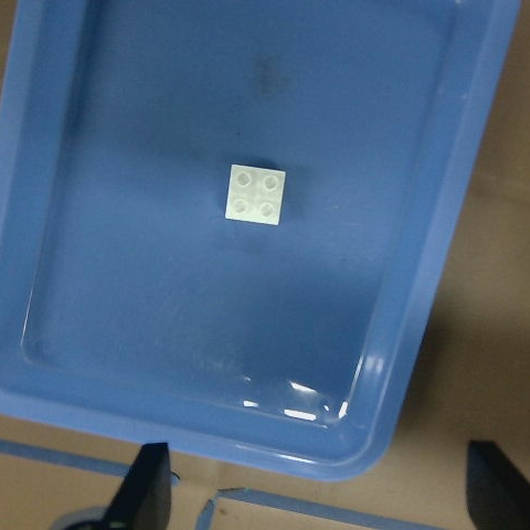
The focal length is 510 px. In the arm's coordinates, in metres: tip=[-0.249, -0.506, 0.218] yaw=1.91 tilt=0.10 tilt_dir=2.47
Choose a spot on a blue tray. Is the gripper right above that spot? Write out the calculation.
Blue tray: at (135, 315)
Where the gripper would land: (274, 329)
Error right in the picture ≈ -0.099 m
Error up in the picture ≈ 0.014 m
Picture right, in the arm's axes = (cos(yaw), sin(yaw)) = (cos(1.91), sin(1.91)) = (-0.333, 0.943)
Picture up, in the arm's axes = (-sin(yaw), cos(yaw)) = (-0.943, -0.333)
Move = error right · picture right + error up · picture up = -0.099 · (-0.333, 0.943) + 0.014 · (-0.943, -0.333) = (0.020, -0.098) m
New position = tip + move = (-0.249, -0.506) + (0.020, -0.098) = (-0.229, -0.604) m
Distance to move = √(0.020² + (-0.098)²) = 0.100 m
Lined up (within 0.02 m)? 0.100 ≥ 0.02, so no
